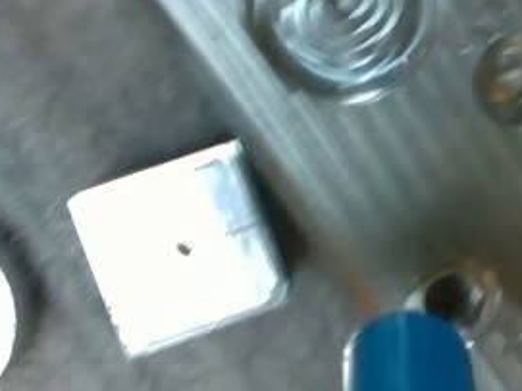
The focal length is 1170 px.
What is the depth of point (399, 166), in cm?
24.1
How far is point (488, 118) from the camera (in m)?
0.24
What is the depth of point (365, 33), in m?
0.24
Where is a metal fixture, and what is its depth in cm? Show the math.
Pixel: (180, 247)
Edge pixels: (95, 279), (264, 221)
Apparent size = √((264 − 95)² + (279 − 221)²) = 179 px
True size ≈ 4.1 cm
Distance from the camera = focal length × true size / apparent size = 1170 × 4.1 / 179 = 26.8 cm
